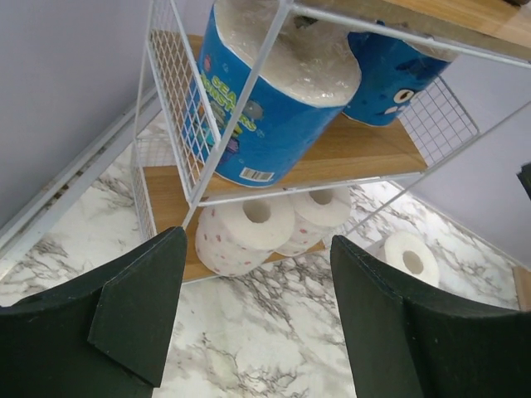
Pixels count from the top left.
- Which side of the image centre has room free of the wooden board near (167,198), right or left?
= right
- In top-left-origin pixel coordinates, would checking whether the y of the barcode near (247,173) exceeds the y of the blue-printed paper towel roll near (310,78) return true?
= yes
